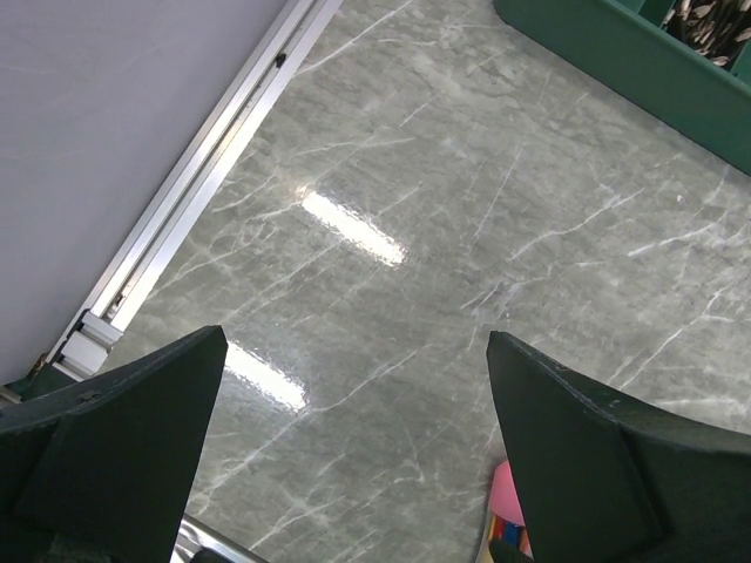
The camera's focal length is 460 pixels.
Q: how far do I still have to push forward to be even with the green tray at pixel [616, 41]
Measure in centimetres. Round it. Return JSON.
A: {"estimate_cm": 26}
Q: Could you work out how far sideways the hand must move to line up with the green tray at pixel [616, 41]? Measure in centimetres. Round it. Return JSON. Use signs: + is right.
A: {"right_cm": 18}
